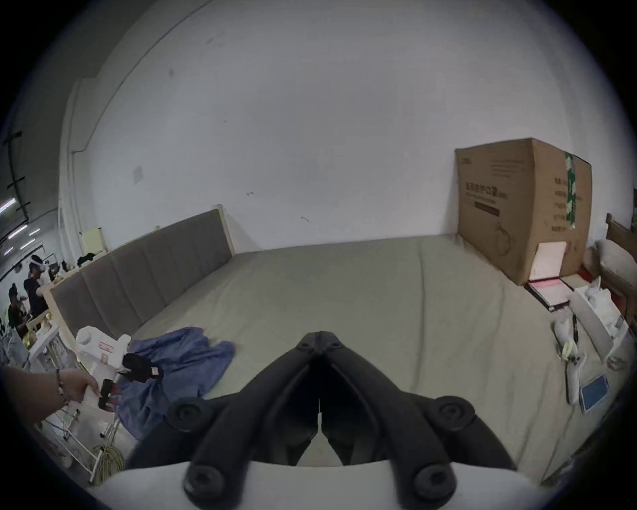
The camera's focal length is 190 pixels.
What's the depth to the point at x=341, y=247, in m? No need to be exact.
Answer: about 1.04 m
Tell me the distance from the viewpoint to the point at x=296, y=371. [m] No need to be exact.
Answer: about 0.07 m
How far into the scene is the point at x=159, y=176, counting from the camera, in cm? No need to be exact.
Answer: about 124 cm
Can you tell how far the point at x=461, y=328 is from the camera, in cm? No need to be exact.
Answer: about 36 cm
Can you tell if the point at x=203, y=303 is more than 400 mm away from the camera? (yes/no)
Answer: yes
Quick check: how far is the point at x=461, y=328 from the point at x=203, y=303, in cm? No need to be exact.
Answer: about 91 cm
